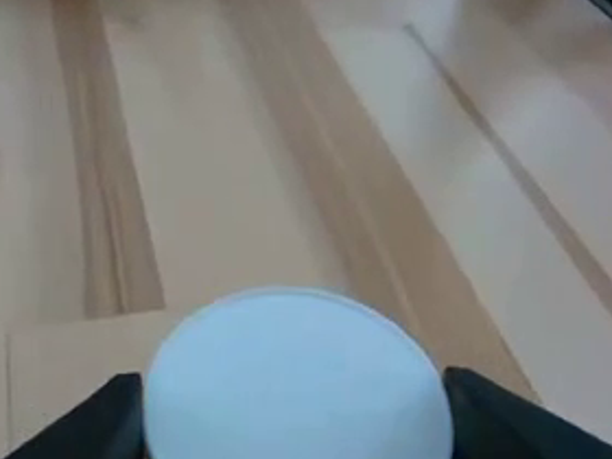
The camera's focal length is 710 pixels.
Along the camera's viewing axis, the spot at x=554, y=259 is 22.9 cm out.
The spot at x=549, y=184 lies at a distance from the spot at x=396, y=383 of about 17.3 cm.
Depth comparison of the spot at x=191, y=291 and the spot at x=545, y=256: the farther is the spot at x=545, y=256.
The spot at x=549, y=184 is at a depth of 25.6 cm.
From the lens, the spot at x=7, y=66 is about 26.9 cm away.
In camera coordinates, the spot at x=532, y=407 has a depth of 9.3 cm.
